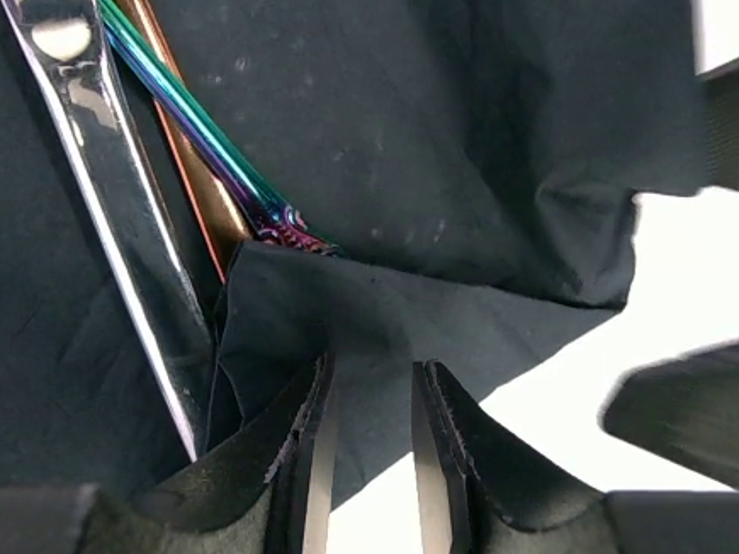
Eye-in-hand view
### Say which is nearer to the lens: the surface at x=401, y=72 or the surface at x=366, y=471.
the surface at x=401, y=72

### Tell me how far into the scene the surface at x=352, y=481 sits, measured from the camera. Round it.
16 centimeters

### How far does the surface at x=539, y=17 lie from the point of view of this shot? Round it.
14 centimeters

### The surface at x=609, y=72 is further than the surface at x=92, y=180 by how much? Round it.
3 centimeters

